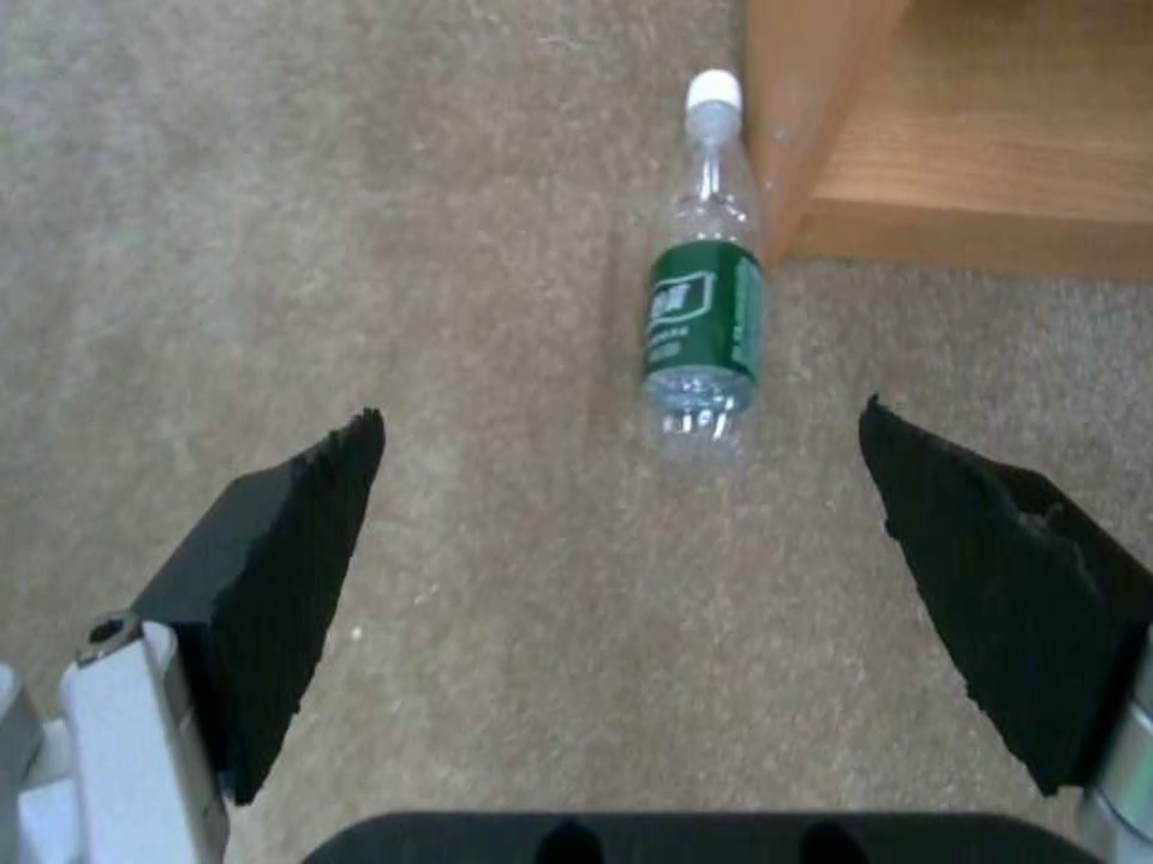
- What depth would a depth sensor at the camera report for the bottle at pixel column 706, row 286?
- 12.3 inches
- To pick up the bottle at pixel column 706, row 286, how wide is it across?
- 2.3 inches
